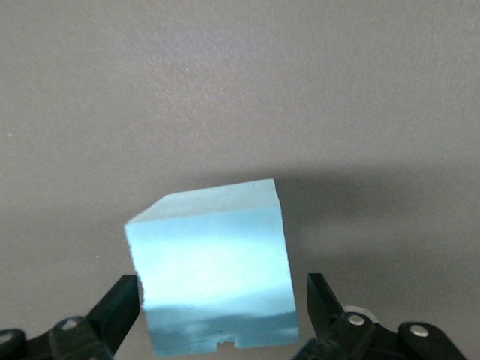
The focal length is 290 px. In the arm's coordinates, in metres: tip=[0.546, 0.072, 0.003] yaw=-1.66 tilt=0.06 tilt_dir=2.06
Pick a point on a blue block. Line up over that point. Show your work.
Blue block: at (213, 269)
Spot straight below the gripper: (224, 293)
Error right in the picture ≈ 0.003 m
Error up in the picture ≈ 0.036 m
Picture right, in the arm's axes = (cos(yaw), sin(yaw)) = (cos(-1.66), sin(-1.66)) = (-0.089, -0.996)
Picture up, in the arm's axes = (-sin(yaw), cos(yaw)) = (0.996, -0.089)
Move = error right × picture right + error up × picture up = 0.003 × (-0.089, -0.996) + 0.036 × (0.996, -0.089) = (0.036, -0.006) m
New position = tip + move = (0.546, 0.072) + (0.036, -0.006) = (0.582, 0.066) m
Length of the move = √(0.036² + (-0.006)²) = 0.036 m
Lined up already (within 0.02 m)? 0.036 ≥ 0.02, so no
